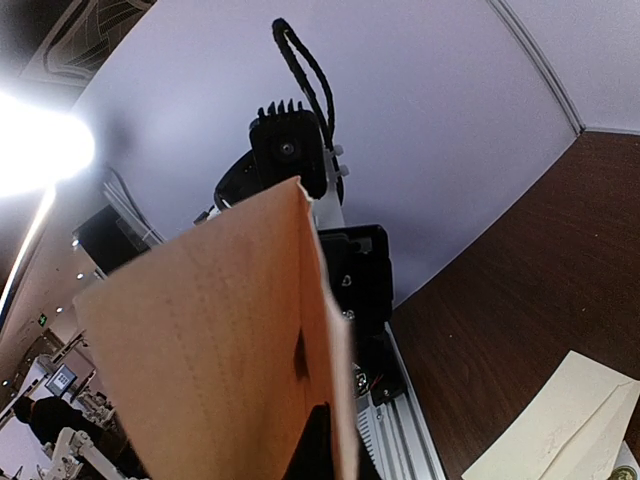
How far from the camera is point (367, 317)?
0.20 m

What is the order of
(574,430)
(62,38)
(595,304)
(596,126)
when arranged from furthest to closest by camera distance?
(62,38) → (596,126) → (595,304) → (574,430)

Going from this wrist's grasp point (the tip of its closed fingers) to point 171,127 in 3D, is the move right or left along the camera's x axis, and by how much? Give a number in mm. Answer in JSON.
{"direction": "left", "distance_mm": 343}

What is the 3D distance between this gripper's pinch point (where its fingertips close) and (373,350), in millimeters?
555

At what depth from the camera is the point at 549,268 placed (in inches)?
19.36

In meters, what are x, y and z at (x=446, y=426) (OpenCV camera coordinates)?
(0.177, 0.275, 0.421)

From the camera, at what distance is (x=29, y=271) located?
3263 millimetres

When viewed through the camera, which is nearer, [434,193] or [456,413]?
[456,413]

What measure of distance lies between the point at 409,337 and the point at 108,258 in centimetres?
76.7

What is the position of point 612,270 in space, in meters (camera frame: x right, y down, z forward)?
(0.428, 0.048, 0.376)

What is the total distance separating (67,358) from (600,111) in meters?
4.36

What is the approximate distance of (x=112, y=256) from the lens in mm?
784

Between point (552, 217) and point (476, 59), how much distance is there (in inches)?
16.03

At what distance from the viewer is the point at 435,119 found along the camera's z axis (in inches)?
27.89

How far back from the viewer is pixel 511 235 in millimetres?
639

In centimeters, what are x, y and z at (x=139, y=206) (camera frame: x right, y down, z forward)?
(-44.0, -7.5, 72.2)

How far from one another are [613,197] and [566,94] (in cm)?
37.7

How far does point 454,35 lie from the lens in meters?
0.66

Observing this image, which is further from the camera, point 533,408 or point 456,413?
point 456,413

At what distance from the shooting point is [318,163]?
18.1 centimetres

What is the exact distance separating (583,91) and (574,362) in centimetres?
65.4

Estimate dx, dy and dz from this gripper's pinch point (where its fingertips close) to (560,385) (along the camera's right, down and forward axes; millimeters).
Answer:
(297, 132, 237)

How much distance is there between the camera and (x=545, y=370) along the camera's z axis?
0.37 meters

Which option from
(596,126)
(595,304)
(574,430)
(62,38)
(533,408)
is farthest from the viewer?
(62,38)

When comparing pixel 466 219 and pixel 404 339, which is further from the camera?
pixel 466 219

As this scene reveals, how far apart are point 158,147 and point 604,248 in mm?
896

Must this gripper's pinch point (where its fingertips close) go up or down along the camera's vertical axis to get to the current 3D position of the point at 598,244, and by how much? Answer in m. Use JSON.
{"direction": "up", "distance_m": 0.044}
